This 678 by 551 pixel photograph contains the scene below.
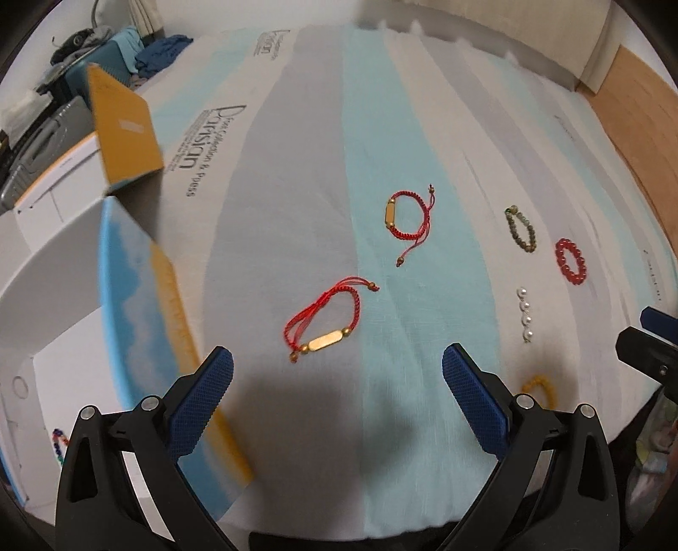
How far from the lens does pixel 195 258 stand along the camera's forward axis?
0.809ft

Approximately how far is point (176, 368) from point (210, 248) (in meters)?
0.138

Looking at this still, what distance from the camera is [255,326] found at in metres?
0.223

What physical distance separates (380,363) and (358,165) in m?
0.245

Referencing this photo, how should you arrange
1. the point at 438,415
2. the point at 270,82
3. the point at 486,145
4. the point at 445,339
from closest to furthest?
the point at 438,415, the point at 445,339, the point at 486,145, the point at 270,82

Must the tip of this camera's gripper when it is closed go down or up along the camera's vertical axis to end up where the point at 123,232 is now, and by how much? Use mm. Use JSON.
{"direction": "up", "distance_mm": 70}

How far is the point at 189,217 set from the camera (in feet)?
0.883

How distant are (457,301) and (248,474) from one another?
253mm

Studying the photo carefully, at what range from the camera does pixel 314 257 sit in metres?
0.255

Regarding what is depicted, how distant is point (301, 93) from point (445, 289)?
1.498 ft

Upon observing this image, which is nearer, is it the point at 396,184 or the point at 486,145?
the point at 396,184

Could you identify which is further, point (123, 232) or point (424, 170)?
point (424, 170)

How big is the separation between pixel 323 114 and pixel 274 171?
170 mm

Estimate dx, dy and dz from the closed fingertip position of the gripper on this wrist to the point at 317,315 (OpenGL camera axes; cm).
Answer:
(-1.8, 0.2, -10.0)

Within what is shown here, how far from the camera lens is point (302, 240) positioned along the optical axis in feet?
0.862

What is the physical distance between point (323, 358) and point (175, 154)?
389 millimetres

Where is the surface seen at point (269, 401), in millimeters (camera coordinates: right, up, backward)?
(-58, -103, -198)

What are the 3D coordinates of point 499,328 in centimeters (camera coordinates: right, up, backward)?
(17.0, -5.2, -23.2)

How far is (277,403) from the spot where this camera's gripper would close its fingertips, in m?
0.109

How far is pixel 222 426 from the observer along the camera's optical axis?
178mm

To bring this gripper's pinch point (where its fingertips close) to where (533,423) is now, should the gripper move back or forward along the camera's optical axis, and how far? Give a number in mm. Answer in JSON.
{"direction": "back", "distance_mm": 79}

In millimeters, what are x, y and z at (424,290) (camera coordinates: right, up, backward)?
(85, -11, -246)

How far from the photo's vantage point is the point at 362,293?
0.241 m

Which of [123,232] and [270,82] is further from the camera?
[270,82]

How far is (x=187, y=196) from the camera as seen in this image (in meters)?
0.284

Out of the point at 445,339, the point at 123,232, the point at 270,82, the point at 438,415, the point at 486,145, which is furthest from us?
the point at 270,82

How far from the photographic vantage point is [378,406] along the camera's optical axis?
0.664 feet
